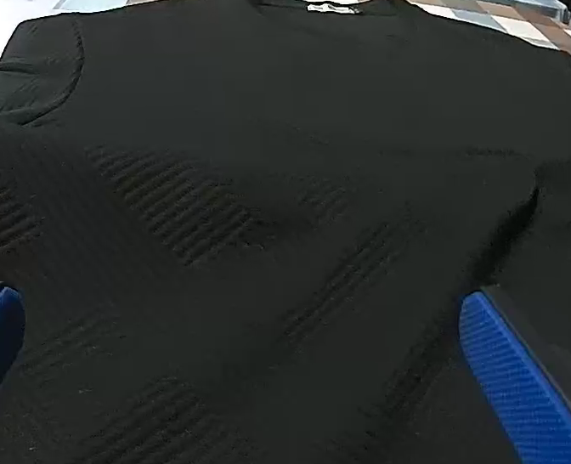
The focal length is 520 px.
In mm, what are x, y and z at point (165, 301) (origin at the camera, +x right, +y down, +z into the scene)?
(-65, 39, 282)

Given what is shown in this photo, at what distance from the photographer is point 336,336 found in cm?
28.2

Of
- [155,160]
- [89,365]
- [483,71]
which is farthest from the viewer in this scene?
[483,71]

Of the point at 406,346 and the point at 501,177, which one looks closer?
the point at 406,346

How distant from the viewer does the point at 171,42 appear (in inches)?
19.74

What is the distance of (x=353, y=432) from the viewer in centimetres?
24.0

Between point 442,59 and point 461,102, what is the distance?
0.350 feet

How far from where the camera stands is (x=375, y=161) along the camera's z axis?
0.395 m

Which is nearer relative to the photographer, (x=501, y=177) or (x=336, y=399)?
(x=336, y=399)

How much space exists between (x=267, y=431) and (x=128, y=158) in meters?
0.194

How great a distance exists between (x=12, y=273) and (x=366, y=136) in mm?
286

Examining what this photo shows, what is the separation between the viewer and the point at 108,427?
22.0 centimetres

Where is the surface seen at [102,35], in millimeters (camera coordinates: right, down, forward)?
(-190, -201, 494)

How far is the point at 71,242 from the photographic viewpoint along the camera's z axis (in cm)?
28.6

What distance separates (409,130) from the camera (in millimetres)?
438

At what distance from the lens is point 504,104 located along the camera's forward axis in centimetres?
51.1

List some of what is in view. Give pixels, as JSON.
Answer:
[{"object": "collar", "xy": [330, 8]}]

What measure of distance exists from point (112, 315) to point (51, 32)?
377 millimetres
